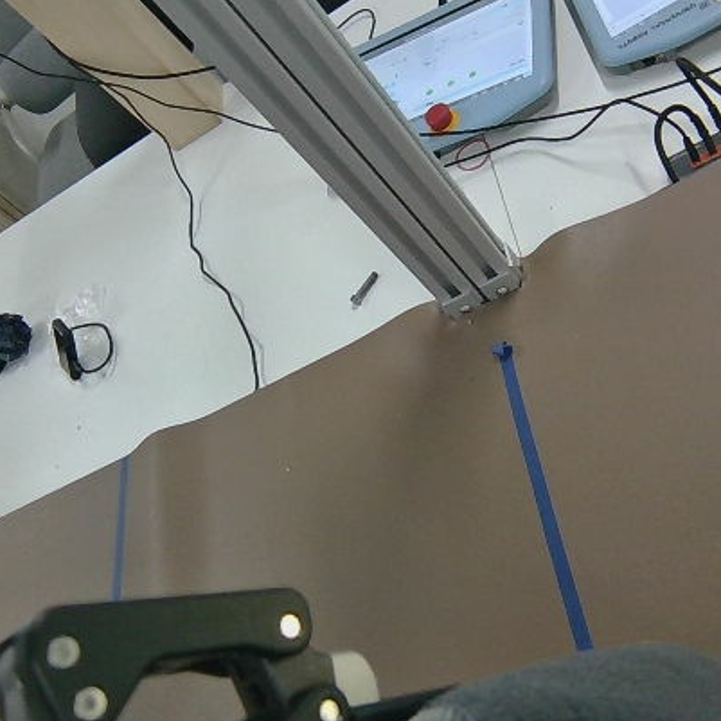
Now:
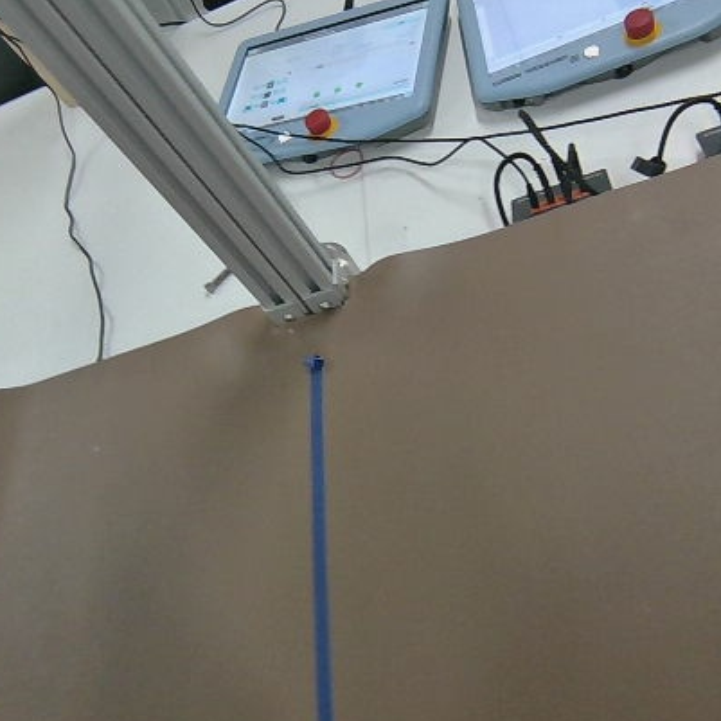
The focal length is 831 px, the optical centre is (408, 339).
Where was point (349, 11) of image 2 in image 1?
[446, 5]
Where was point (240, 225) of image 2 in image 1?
[417, 217]
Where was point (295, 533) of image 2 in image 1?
[521, 525]
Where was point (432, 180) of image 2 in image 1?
[570, 155]
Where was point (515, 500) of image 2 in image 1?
out of view
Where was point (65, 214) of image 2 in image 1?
[193, 253]
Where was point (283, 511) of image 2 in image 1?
[502, 505]
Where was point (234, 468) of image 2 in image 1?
[438, 468]
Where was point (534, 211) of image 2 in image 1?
[697, 164]
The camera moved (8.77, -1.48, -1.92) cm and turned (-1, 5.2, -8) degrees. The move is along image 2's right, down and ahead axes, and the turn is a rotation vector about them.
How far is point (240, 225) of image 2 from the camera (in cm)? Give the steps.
In image 1: (417, 217)
Lens distortion: small
Corrected for the turn = (417, 217) rotated by (1, -5.2, 8) degrees = (360, 199)
Disparity in x = 360 − 240 = 120 px
Pixels from centre = 360 − 408 = -48 px
Depth = (focal length × move right − pixels from centre × move ahead) / disparity = (831 × 8.77 − (-48) × (-1.92)) / 120 = (7287.87 − 92.16) / 120 = 7195.71 / 120 = 60.0 cm
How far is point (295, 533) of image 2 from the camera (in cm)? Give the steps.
In image 1: (521, 525)
Lens distortion: small
Corrected for the turn = (521, 525) rotated by (1, -5.2, 8) degrees = (419, 517)
Disparity in x = 419 − 295 = 124 px
Pixels from centre = 419 − 408 = 11 px
Depth = (focal length × move right − pixels from centre × move ahead) / disparity = (831 × 8.77 − 11 × (-1.92)) / 124 = (7287.87 − (-21.12)) / 124 = 7308.99 / 124 = 58.9 cm
